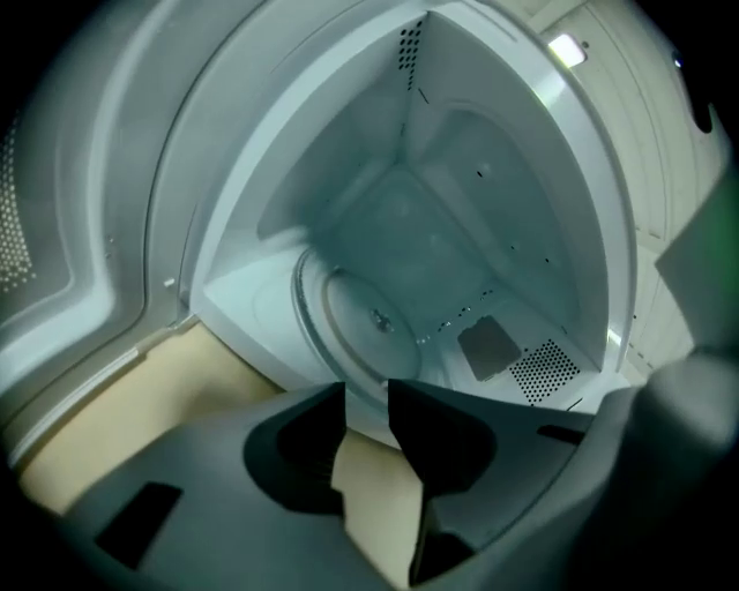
Question: I want the one farther from the camera, the point at (328,328) or the point at (435,289). Reply in plain English.
Answer: Checking the point at (328,328) against the point at (435,289), the farther from the camera turns out to be the point at (435,289).

Question: I want the one farther from the camera, the point at (306,315) or the point at (490,256). Reply in plain English.
Answer: Checking the point at (306,315) against the point at (490,256), the farther from the camera turns out to be the point at (490,256).

Question: I want the one farther from the camera, the point at (263,396) or the point at (422,162). Reply in plain English.
Answer: Checking the point at (263,396) against the point at (422,162), the farther from the camera turns out to be the point at (422,162).

Question: 9 inches: is the point at (271,266) farther than that from the camera?
Answer: no

